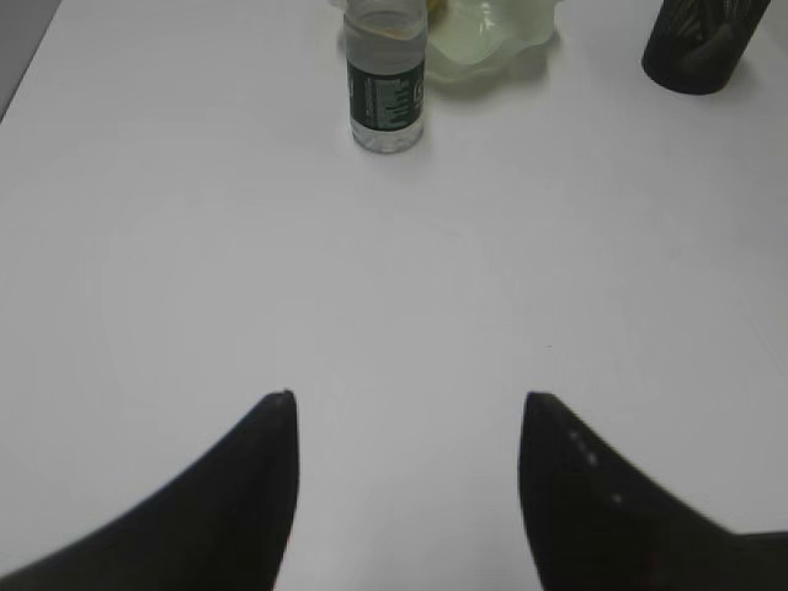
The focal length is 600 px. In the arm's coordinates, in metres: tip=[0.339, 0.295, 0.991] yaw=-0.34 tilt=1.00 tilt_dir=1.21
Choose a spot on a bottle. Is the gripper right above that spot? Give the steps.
Bottle: at (384, 30)
Spot straight below the gripper: below the picture
Offset right in the picture ≈ -0.006 m
Offset up in the picture ≈ 0.329 m
Picture right, in the arm's axes = (cos(yaw), sin(yaw)) = (cos(-0.34), sin(-0.34)) = (0.943, -0.333)
Picture up, in the arm's axes = (-sin(yaw), cos(yaw)) = (0.333, 0.943)
Move = offset right × picture right + offset up × picture up = -0.006 × (0.943, -0.333) + 0.329 × (0.333, 0.943) = (0.104, 0.312) m
Target = tip + move = (0.339, 0.295) + (0.104, 0.312) = (0.443, 0.607) m
Length of the move = √(0.104² + 0.312²) = 0.329 m
Lined up (within 0.02 m)? 0.329 ≥ 0.02, so no
